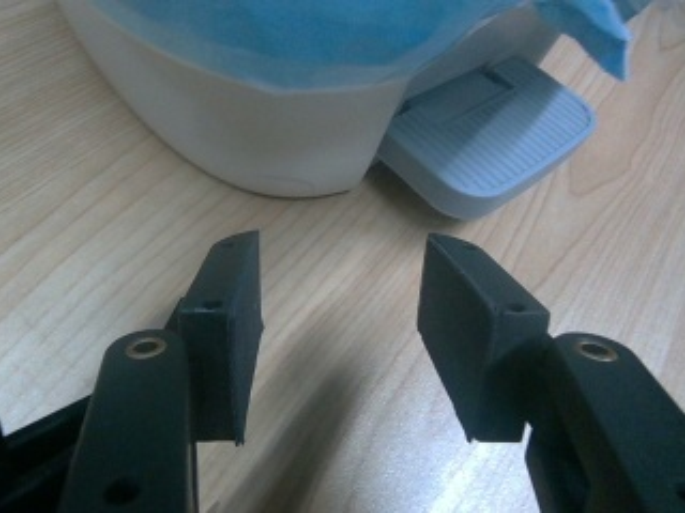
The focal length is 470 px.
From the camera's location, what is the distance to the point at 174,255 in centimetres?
13.0

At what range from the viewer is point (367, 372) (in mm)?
125

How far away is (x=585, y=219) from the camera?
0.170 meters

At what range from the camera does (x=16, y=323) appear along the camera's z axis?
0.365 feet

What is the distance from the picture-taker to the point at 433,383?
0.127 m

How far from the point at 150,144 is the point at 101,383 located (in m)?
0.110

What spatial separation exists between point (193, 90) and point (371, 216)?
0.220ft

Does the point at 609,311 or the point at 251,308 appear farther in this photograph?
the point at 609,311

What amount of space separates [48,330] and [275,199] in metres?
0.074

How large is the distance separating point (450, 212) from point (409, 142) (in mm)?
22

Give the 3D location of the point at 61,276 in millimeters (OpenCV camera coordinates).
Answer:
(-77, 6, 120)

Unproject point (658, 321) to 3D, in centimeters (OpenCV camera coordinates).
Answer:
(9.8, 2.0, 15.4)

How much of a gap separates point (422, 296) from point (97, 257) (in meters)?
0.090

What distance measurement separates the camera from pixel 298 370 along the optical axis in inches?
4.78

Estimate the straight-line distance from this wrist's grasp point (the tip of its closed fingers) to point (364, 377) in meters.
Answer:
0.028

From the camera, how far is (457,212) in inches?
5.12

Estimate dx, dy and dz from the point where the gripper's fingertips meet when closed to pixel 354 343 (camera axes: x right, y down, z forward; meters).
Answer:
(0.004, 0.016, 0.015)

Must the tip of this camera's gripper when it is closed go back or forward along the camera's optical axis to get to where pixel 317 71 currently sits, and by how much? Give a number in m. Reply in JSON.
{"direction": "back", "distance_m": 0.040}

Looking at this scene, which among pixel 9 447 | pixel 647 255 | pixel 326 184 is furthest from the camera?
pixel 647 255

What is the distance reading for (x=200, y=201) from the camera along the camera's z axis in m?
0.141

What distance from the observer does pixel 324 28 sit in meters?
0.067

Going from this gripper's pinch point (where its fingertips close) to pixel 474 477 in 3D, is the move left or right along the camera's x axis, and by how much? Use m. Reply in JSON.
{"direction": "right", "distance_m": 0.033}

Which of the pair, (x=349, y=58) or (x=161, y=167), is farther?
(x=161, y=167)

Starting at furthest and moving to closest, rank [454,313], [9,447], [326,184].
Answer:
[326,184] → [454,313] → [9,447]

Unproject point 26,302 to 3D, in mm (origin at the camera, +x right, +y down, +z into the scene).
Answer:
(-83, 12, 114)

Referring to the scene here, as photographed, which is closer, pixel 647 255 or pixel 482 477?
pixel 482 477

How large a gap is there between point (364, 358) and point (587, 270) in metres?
0.083
